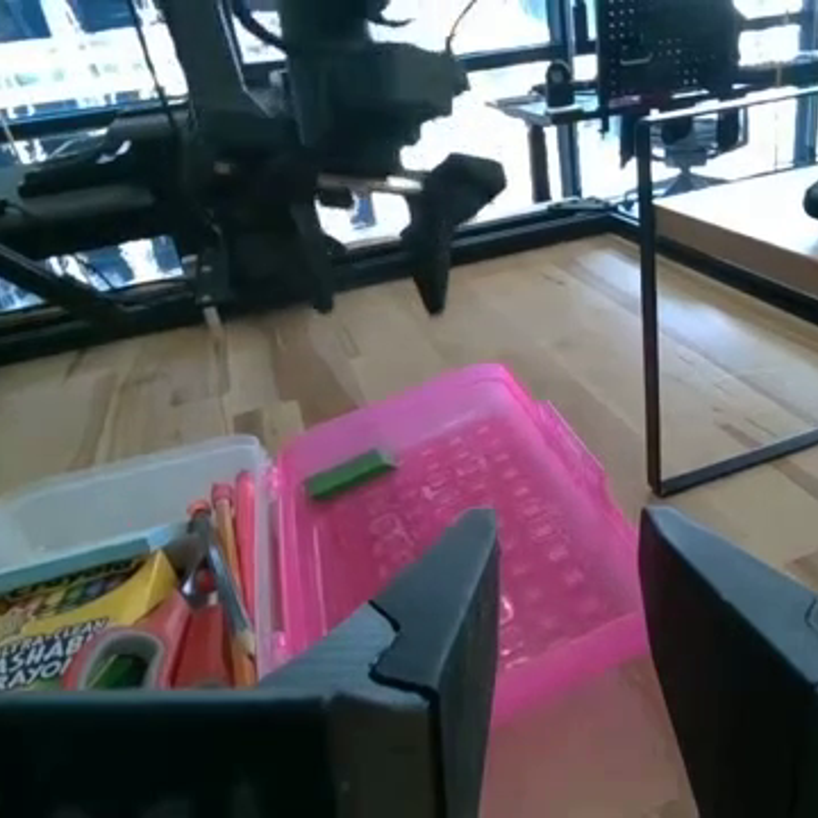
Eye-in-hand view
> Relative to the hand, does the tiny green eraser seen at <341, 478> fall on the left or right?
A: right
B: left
B
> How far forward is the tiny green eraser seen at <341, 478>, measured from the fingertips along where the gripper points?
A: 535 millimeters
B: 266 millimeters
B
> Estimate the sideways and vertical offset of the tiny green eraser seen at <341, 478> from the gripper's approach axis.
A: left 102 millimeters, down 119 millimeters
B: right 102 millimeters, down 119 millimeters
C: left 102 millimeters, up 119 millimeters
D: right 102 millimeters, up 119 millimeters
A
